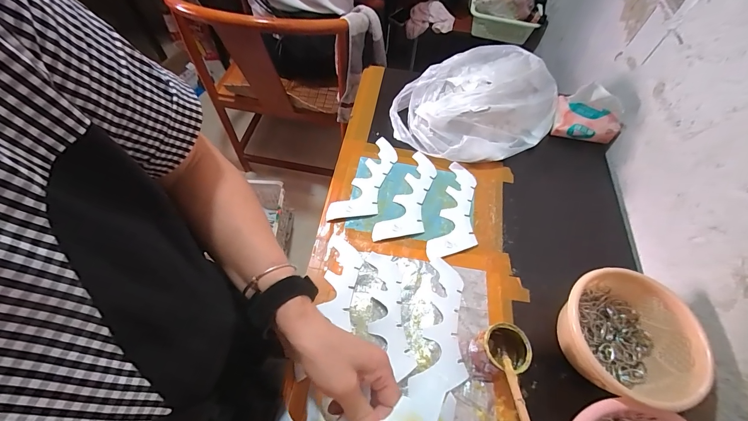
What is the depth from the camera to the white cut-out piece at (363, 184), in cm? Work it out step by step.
Edge pixels: (387, 140), (327, 221)
Real size across the line of sight ≈ 19.7 cm
Size in pixels = √((387 - 327)² + (221 - 140)²) = 101 px
Focal length ≈ 320 px
Distance = focal length · real size / size in pixels = 320 · 19.7 / 101 = 62.4 cm
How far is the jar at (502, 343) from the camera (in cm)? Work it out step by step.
Edge pixels: (467, 351), (532, 351)
Real size across the line of sight ≈ 9.3 cm
Size in pixels = 532 - 467 = 65 px
Distance = focal length · real size / size in pixels = 320 · 9.3 / 65 = 45.8 cm
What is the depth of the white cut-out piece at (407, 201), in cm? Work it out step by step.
Edge pixels: (423, 154), (375, 241)
Real size across the line of sight ≈ 19.2 cm
Size in pixels = √((423 - 375)² + (241 - 154)²) = 99 px
Distance = focal length · real size / size in pixels = 320 · 19.2 / 99 = 62.1 cm
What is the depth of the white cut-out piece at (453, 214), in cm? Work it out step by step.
Edge pixels: (458, 163), (430, 259)
Real size across the line of sight ≈ 19.2 cm
Size in pixels = √((458 - 430)² + (259 - 163)²) = 100 px
Distance = focal length · real size / size in pixels = 320 · 19.2 / 100 = 61.4 cm
